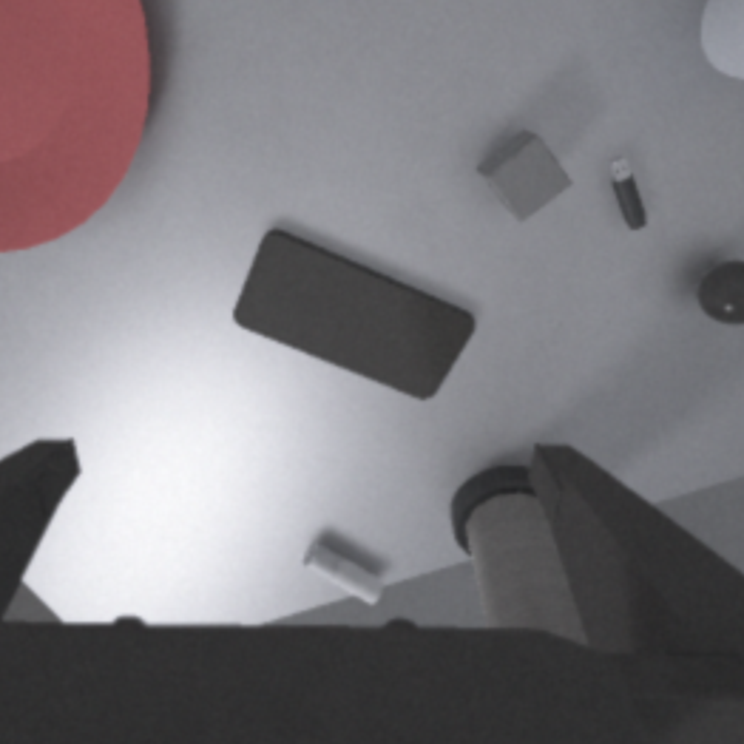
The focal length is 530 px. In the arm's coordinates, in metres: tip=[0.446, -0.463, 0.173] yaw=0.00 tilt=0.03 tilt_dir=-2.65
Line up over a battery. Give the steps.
Battery: pixel (342, 572)
Spot straight below the gripper: (342, 218)
Offset right in the image ≈ 0.003 m
Offset up in the image ≈ -0.294 m
Image right, in the arm's axes = (cos(yaw), sin(yaw)) = (cos(0.00), sin(0.00)) = (1.000, 0.000)
Image up, in the arm's axes = (-sin(yaw), cos(yaw)) = (0.000, 1.000)
Move = offset right * image right + offset up * image up = 0.003 * (1.000, 0.000) + (-0.294) * (0.000, 1.000) = (0.003, -0.294) m
Goal = tip + move = (0.446, -0.463) + (0.003, -0.294) = (0.449, -0.757) m
Distance to move = sqrt(0.003^2 + (-0.294)^2) = 0.294 m
Lined up already (within 0.02 m)? 0.294 >= 0.02, so no
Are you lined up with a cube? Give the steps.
Cube: pixel (523, 174)
Spot straight below the gripper: (342, 218)
Offset right in the image ≈ 0.100 m
Offset up in the image ≈ 0.034 m
Image right, in the arm's axes = (cos(yaw), sin(yaw)) = (cos(0.00), sin(0.00)) = (1.000, 0.000)
Image up, in the arm's axes = (-sin(yaw), cos(yaw)) = (0.000, 1.000)
Move = offset right * image right + offset up * image up = 0.100 * (1.000, 0.000) + 0.034 * (0.000, 1.000) = (0.100, 0.034) m
Goal = tip + move = (0.446, -0.463) + (0.100, 0.034) = (0.546, -0.429) m
Distance to move = sqrt(0.100^2 + 0.034^2) = 0.106 m
Lined up (within 0.02 m)? 0.106 >= 0.02, so no
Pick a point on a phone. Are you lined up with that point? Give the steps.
Phone: pixel (350, 316)
Spot straight below the gripper: (342, 218)
Offset right in the image ≈ 0.007 m
Offset up in the image ≈ -0.065 m
Image right, in the arm's axes = (cos(yaw), sin(yaw)) = (cos(0.00), sin(0.00)) = (1.000, 0.000)
Image up, in the arm's axes = (-sin(yaw), cos(yaw)) = (0.000, 1.000)
Move = offset right * image right + offset up * image up = 0.007 * (1.000, 0.000) + (-0.065) * (0.000, 1.000) = (0.007, -0.065) m
Goal = tip + move = (0.446, -0.463) + (0.007, -0.065) = (0.453, -0.528) m
Distance to move = sqrt(0.007^2 + (-0.065)^2) = 0.065 m
Lined up (within 0.02 m)? 0.065 >= 0.02, so no
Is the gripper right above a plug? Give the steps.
Plug: pixel (628, 194)
Spot straight below the gripper: (342, 218)
Offset right in the image ≈ 0.169 m
Offset up in the image ≈ 0.020 m
Image right, in the arm's axes = (cos(yaw), sin(yaw)) = (cos(0.00), sin(0.00)) = (1.000, 0.000)
Image up, in the arm's axes = (-sin(yaw), cos(yaw)) = (0.000, 1.000)
Move = offset right * image right + offset up * image up = 0.169 * (1.000, 0.000) + 0.020 * (0.000, 1.000) = (0.169, 0.020) m
Goal = tip + move = (0.446, -0.463) + (0.169, 0.020) = (0.615, -0.443) m
Distance to move = sqrt(0.169^2 + 0.020^2) = 0.170 m
Lined up (within 0.02 m)? 0.170 >= 0.02, so no
